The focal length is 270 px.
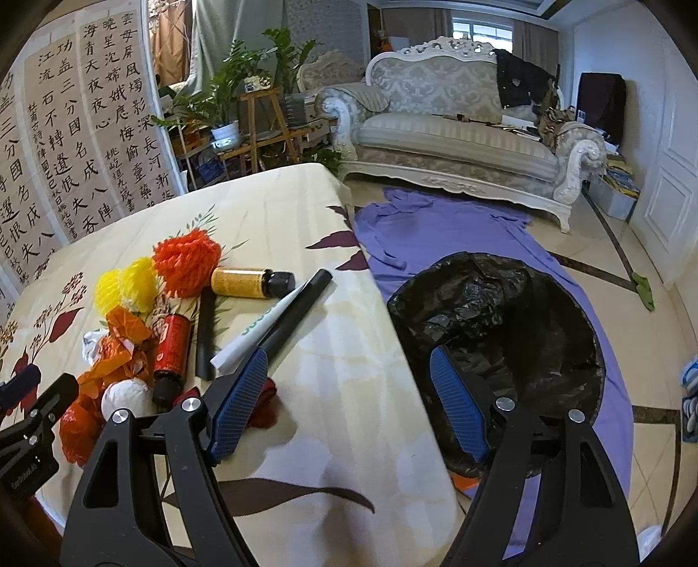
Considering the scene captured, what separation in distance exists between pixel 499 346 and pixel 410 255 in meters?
0.90

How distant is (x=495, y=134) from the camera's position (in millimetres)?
1219

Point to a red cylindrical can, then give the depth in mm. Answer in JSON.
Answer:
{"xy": [172, 345], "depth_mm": 157}

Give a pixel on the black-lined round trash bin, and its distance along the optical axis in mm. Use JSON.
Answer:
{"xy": [501, 332], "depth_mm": 313}

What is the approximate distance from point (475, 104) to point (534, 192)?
2.808 feet

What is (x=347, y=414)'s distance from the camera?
5.52 inches

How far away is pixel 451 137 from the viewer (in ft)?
4.25

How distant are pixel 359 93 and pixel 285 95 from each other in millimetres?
574

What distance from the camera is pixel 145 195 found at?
90.3 centimetres

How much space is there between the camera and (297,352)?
0.17 m

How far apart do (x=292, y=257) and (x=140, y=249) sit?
0.25 meters

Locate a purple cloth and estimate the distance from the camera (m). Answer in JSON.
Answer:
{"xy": [436, 231], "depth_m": 1.316}

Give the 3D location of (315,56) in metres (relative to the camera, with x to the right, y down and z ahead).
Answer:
(-0.439, -2.850, 2.489)

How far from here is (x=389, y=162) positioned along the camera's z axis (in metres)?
1.58

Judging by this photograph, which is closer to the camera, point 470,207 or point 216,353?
point 216,353

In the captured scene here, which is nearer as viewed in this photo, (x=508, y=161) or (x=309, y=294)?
(x=309, y=294)

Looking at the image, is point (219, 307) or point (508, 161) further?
point (508, 161)

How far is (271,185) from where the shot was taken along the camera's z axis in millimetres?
383

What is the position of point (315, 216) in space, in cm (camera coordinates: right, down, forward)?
(-3.9, -7.4, 29.5)

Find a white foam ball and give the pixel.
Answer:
(127, 394)

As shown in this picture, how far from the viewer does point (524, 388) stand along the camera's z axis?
293mm
